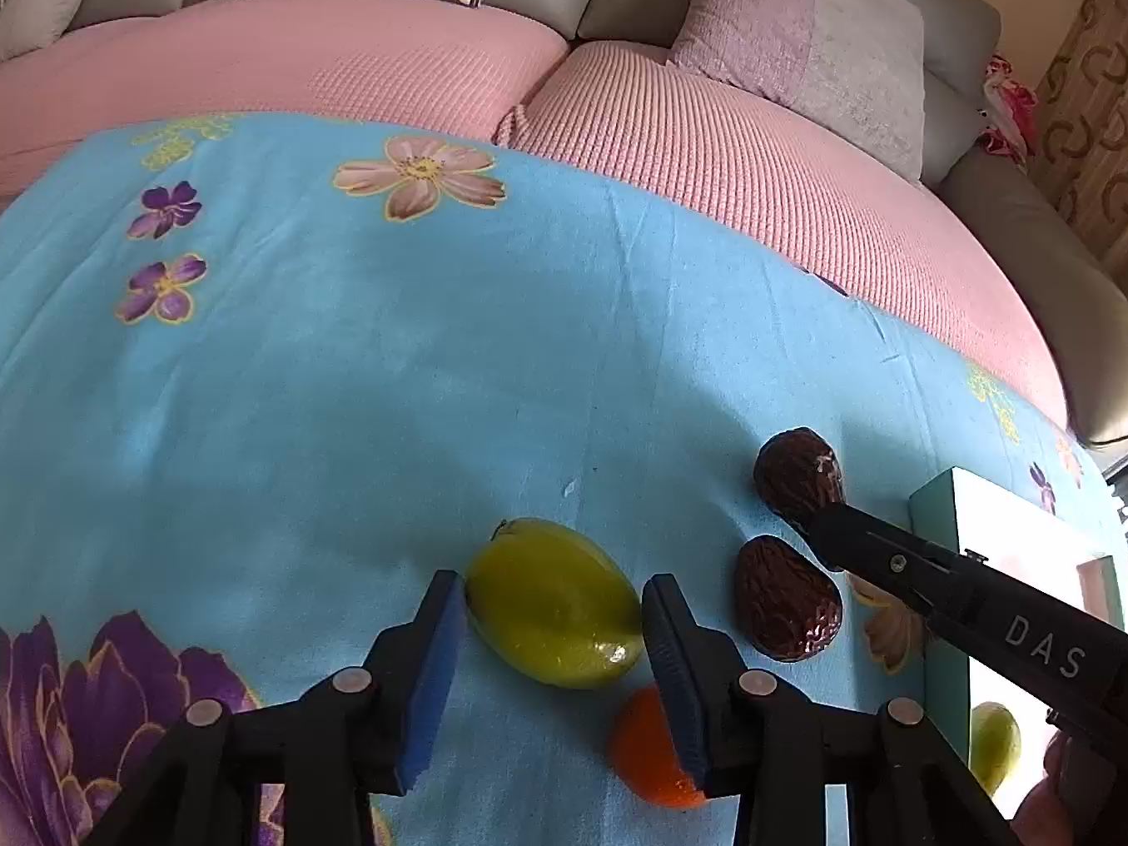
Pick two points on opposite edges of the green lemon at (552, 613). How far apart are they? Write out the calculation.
Real span ≈ 3.6 cm
Edge pixels: (513, 665), (601, 549)
Span in the image = √((601 - 513)² + (665 - 549)²) = 146 px
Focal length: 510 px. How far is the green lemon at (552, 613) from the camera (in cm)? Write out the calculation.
Distance = focal length · real span / span in the image = 510 · 3.6 / 146 = 12.6 cm
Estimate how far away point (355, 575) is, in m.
0.135
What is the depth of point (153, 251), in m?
0.166
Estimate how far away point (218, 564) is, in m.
0.124
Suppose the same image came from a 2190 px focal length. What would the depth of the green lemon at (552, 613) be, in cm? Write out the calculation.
Distance = focal length · real span / span in the image = 2190 · 3.6 / 146 = 54.0 cm
